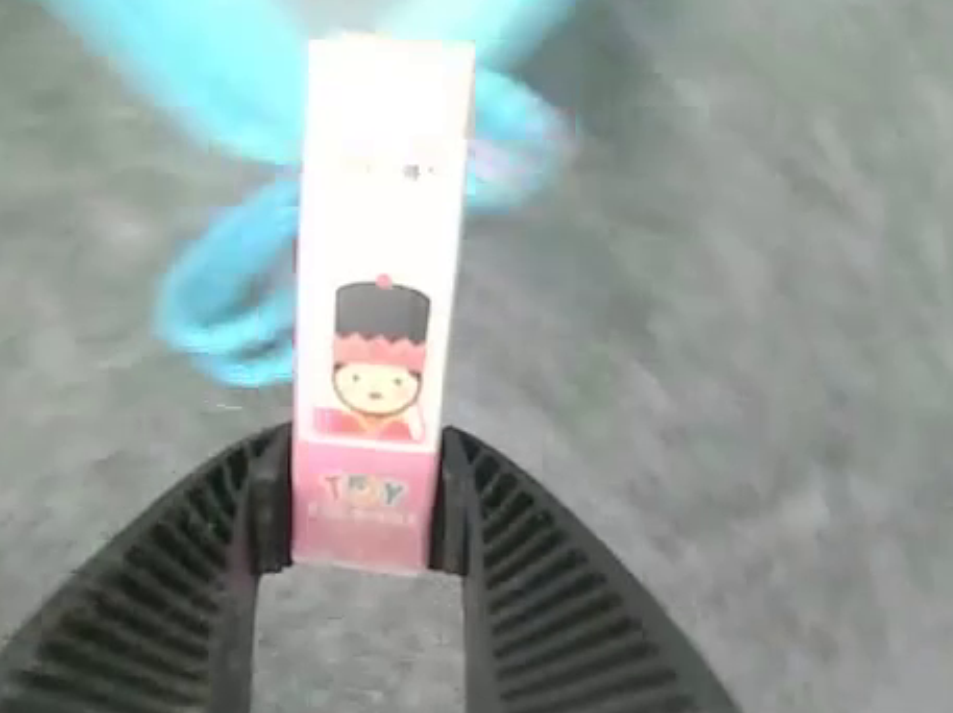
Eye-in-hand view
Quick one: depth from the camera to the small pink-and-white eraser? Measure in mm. Approximately 110 millimetres
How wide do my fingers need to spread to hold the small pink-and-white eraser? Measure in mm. Approximately 19 millimetres
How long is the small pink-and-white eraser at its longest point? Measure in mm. Approximately 67 millimetres
